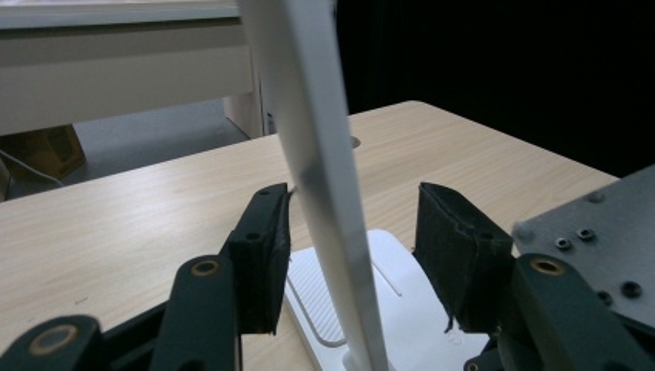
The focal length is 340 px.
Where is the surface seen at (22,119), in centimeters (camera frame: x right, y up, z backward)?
(-115.2, 25.2, -125.8)

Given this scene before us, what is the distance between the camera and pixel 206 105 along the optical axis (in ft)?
8.001

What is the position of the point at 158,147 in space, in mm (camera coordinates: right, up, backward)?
(-964, 222, -1908)

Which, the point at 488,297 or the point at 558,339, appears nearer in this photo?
the point at 558,339

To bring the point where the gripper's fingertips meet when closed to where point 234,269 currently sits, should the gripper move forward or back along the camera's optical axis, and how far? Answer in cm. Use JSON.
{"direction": "back", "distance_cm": 4.4}

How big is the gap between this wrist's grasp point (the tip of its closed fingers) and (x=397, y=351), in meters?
0.162

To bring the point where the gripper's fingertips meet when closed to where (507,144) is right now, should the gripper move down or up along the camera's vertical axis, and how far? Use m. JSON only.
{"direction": "up", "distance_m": 0.075}

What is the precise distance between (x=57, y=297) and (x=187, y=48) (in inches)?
55.24

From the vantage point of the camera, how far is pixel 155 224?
1.175 feet

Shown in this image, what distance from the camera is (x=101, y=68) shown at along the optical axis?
1.304 m

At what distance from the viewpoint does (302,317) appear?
0.247 meters

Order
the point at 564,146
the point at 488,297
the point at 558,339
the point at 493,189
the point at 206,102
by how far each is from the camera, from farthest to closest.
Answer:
the point at 206,102, the point at 564,146, the point at 493,189, the point at 488,297, the point at 558,339

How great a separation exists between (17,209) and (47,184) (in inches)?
59.99

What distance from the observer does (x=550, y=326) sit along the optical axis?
0.052m

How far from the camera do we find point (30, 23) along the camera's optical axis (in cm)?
112.0

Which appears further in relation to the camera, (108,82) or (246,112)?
(246,112)

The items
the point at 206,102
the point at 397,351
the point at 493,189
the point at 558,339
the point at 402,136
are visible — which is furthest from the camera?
the point at 206,102

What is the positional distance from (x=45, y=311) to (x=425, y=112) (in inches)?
24.51

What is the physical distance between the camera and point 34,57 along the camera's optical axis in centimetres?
118.4

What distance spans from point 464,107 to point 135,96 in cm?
137.7

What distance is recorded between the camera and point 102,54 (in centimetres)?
128.5

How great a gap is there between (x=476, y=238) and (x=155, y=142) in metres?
2.166

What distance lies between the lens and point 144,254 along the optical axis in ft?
1.051

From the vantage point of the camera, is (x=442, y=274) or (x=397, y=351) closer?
(x=442, y=274)

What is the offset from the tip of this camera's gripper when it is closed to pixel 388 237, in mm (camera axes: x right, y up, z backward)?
(51, -42, -215)

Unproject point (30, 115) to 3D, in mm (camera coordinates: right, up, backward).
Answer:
(-1128, 271, -1263)

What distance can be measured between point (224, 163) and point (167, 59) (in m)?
1.202
